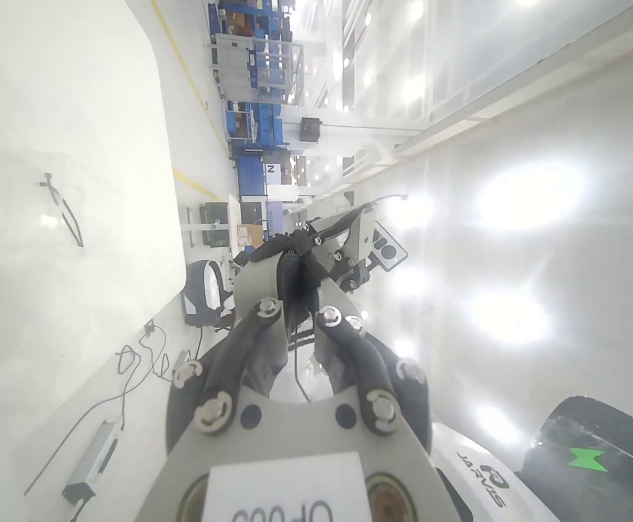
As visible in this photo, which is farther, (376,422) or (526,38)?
(526,38)

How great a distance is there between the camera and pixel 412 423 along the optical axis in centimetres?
6.3

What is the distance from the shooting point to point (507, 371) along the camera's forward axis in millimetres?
3375

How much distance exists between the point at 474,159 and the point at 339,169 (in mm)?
3852

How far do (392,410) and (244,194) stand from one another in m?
7.09

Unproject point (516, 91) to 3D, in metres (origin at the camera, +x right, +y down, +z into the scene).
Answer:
(2.815, -2.234, 2.934)

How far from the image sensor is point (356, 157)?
6378 mm

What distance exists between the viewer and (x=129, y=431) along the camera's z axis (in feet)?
4.50

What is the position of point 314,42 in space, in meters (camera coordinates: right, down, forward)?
(0.248, -5.436, 5.531)

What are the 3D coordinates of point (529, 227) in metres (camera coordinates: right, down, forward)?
(3.230, -0.453, 3.161)

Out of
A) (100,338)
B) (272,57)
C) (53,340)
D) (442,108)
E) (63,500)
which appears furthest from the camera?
(272,57)

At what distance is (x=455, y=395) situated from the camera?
159.84 inches

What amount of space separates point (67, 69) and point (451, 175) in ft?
17.06

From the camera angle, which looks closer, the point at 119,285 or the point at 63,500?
the point at 119,285

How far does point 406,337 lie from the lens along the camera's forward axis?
5.10 meters

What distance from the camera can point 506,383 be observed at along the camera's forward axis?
3.38 m

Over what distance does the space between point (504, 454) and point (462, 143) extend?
514.9 cm

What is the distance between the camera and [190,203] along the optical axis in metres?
2.85

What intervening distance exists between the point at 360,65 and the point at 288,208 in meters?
4.13

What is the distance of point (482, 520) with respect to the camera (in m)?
0.29

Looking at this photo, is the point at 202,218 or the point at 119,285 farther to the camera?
the point at 202,218

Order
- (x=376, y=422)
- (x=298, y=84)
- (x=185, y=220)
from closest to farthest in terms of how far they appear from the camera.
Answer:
(x=376, y=422)
(x=185, y=220)
(x=298, y=84)

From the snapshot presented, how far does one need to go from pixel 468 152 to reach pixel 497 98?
0.90 m
